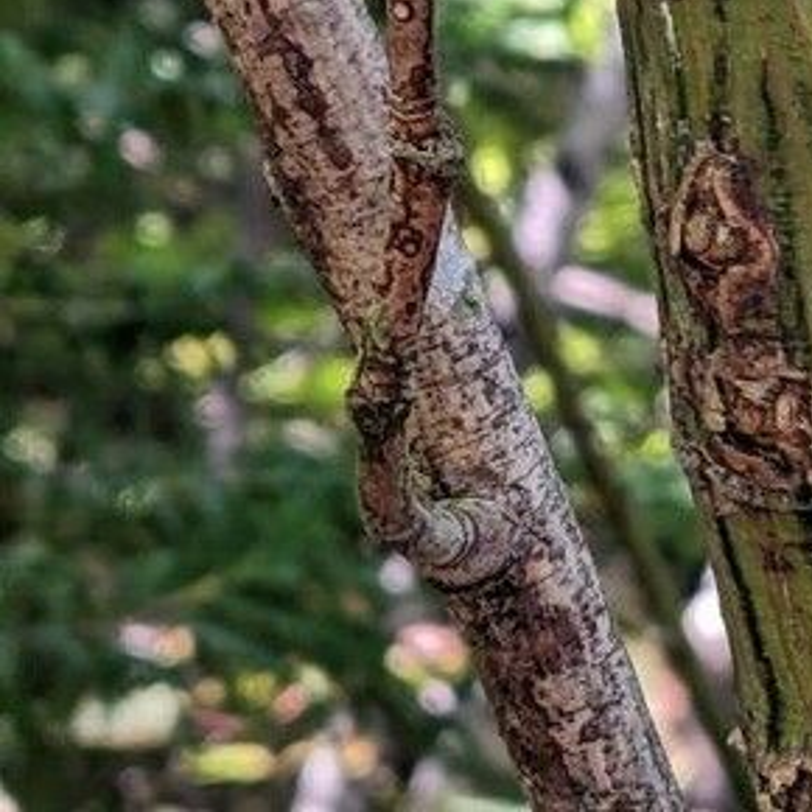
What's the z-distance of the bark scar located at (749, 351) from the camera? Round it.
39 cm
